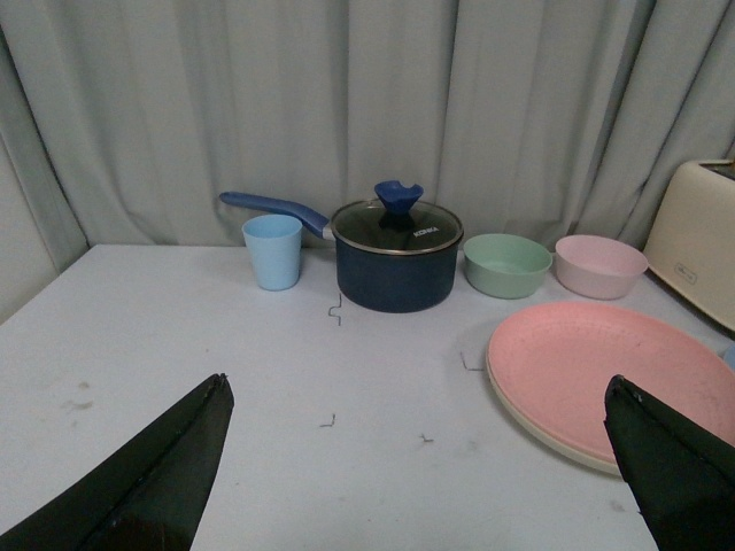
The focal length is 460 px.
Need depth of the spot at pixel <358, 398> from the camera. -> about 0.447 m
what's the real distance the spot at pixel <358, 398> to the spot at pixel <523, 529> -> about 0.179 m
Estimate depth: the spot at pixel <523, 529>. -> about 0.339 m
The spot at pixel <280, 493> or the spot at pixel <569, 107>: which one is farther away from the camera? -> the spot at pixel <569, 107>
What distance separates the spot at pixel <617, 220> from the camera? -> about 0.684 m
distance from camera to the spot at pixel <575, 364>? -> about 0.484 m
Tell me how far into the scene the spot at pixel <258, 66> sits, measured from the camera. -> about 0.543 m
Could you tell me how far apart the spot at pixel <280, 493> and the spot at pixel <617, 220> really are? -> about 0.607 m
